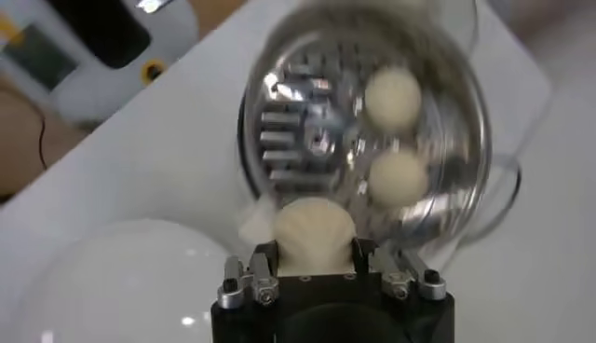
Q1. Distance of the spot at (345,192) from the lens? No need to be exact. Reply in plain English.
A1. I'd estimate 0.39 meters.

Q2. Distance of the spot at (188,19) from the lens? No need to be exact. Reply in plain English.
A2. I'd estimate 1.00 meters.

Q3. Distance of the spot at (550,101) from the lens? No need to be exact. Reply in plain English.
A3. I'd estimate 0.71 meters.

Q4. Distance of the spot at (361,132) from the lens? No need to be exact. Reply in plain English.
A4. I'd estimate 0.40 meters.

Q5. Distance of the spot at (527,322) from the lens? No need to be exact. Reply in plain English.
A5. I'd estimate 0.58 meters.

Q6. Distance of the spot at (46,121) from the lens? No need to be exact. Reply in plain English.
A6. I'd estimate 1.01 meters.

Q7. How far is the spot at (86,108) from where the picture was taken? No need to be exact. Reply in plain English.
A7. About 0.87 meters from the camera.

Q8. For the log: distance between the spot at (361,132) and the spot at (46,121)? No need to be exact. Reply in plain English.
A8. ~1.12 meters

